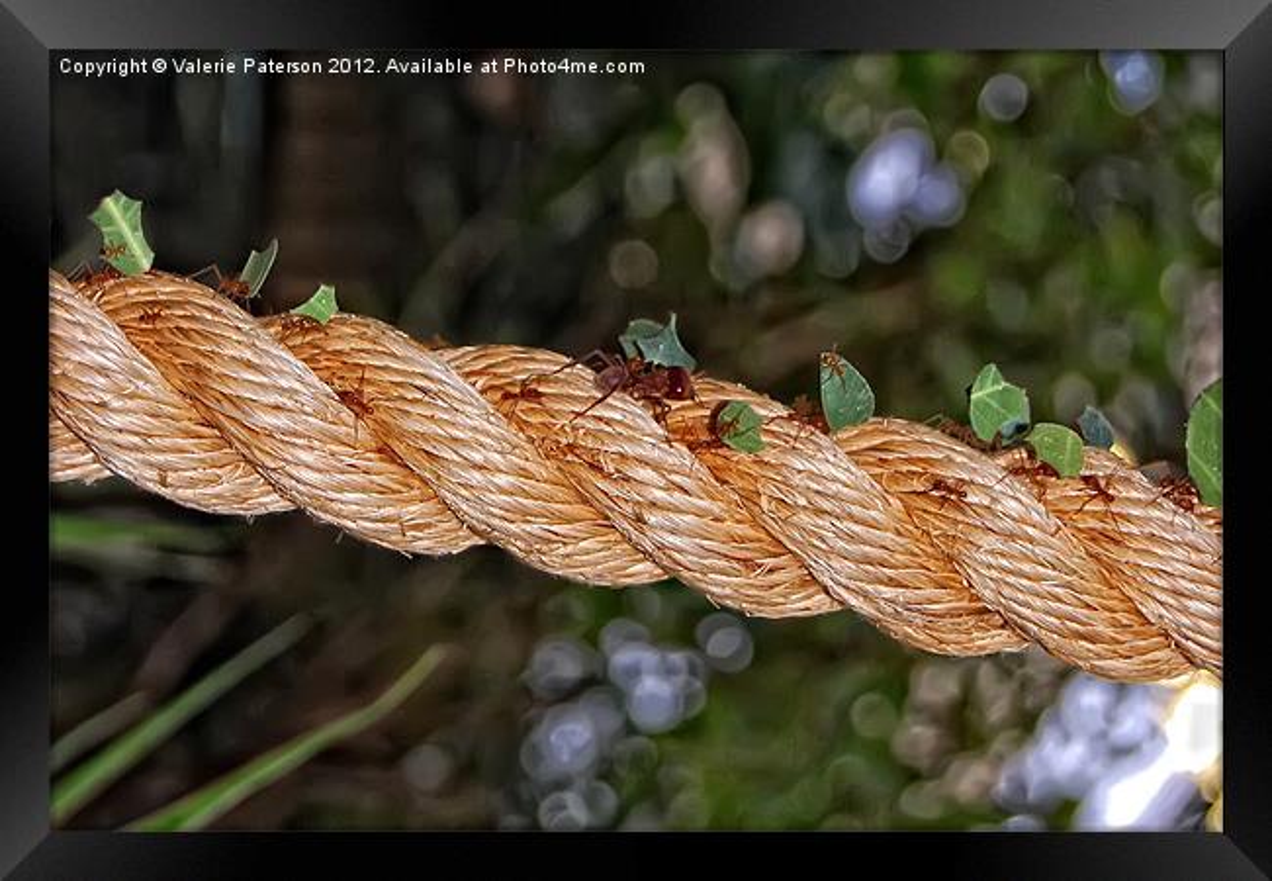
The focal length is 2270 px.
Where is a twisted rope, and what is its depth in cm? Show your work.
Position in the image: (627, 478)
Opposite edges: (49, 361), (1214, 596)
Apparent size = √((1214 - 49)² + (596 - 361)²) = 1188 px
Physical size ≈ 18.9 cm
Distance = focal length × physical size / apparent size = 2270 × 18.9 / 1188 = 36.1 cm
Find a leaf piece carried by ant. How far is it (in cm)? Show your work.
Position in the image: (1206, 445)
Opposite edges: (1206, 388), (1208, 504)
Apparent size = √((1208 - 1206)² + (504 - 388)²) = 116 px
Physical size ≈ 2.0 cm
Distance = focal length × physical size / apparent size = 2270 × 2.0 / 116 = 39.1 cm
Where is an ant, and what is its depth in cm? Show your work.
Position in the image: (638, 382)
Opposite edges: (556, 370), (695, 392)
Apparent size = √((695 - 556)² + (392 - 370)²) = 141 px
Physical size ≈ 2.2 cm
Distance = focal length × physical size / apparent size = 2270 × 2.2 / 141 = 35.4 cm
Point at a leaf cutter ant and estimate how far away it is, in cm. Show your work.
Position in the image: (355, 402)
Opposite edges: (357, 441), (363, 369)
Apparent size = √((363 - 357)² + (441 - 369)²) = 72 px
Physical size ≈ 1.1 cm
Distance = focal length × physical size / apparent size = 2270 × 1.1 / 72 = 34.7 cm
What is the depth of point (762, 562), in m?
0.363
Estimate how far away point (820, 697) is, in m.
0.486
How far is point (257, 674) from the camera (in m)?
0.467
